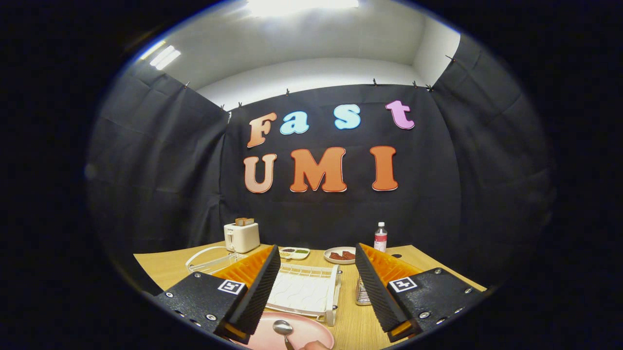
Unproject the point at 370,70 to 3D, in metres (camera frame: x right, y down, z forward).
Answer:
(0.523, -1.236, 1.115)

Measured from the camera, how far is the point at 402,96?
0.91 metres

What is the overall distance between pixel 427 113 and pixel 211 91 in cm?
246.1

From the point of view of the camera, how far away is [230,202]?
1054 millimetres

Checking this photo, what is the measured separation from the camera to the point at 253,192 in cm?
102.9

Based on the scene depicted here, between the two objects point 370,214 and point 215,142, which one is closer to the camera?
point 370,214

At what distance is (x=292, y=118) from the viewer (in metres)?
1.07

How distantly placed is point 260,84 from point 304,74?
0.47 meters

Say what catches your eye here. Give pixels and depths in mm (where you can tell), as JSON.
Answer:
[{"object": "wooden table", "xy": [160, 270]}, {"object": "toaster", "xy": [242, 236], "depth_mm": 634}, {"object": "pink plate", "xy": [306, 333]}, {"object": "metal basket", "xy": [362, 292]}, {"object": "small divided dish", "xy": [294, 253], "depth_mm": 691}, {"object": "white wire tray", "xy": [211, 260]}]

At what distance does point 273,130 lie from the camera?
1.09 m

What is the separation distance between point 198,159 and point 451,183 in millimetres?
1714

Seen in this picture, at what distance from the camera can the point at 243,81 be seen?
4.493 ft

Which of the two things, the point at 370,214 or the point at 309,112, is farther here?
the point at 309,112

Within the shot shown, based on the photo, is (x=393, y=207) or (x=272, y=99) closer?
(x=393, y=207)

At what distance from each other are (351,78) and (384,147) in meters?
0.86

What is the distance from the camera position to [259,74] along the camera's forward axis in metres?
1.35

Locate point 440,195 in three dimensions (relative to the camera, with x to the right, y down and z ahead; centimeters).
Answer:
(74.4, 9.9, 74.3)

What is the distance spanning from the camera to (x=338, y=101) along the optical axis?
1.01 meters
